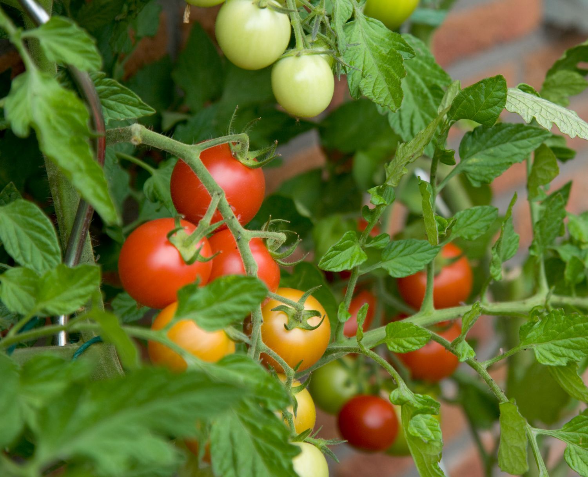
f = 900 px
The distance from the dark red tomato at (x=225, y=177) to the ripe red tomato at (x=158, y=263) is 5 cm.
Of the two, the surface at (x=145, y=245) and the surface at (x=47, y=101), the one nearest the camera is the surface at (x=47, y=101).
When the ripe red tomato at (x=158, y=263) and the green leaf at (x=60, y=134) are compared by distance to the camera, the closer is the green leaf.
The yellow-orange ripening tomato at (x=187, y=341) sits 37 cm from the camera.
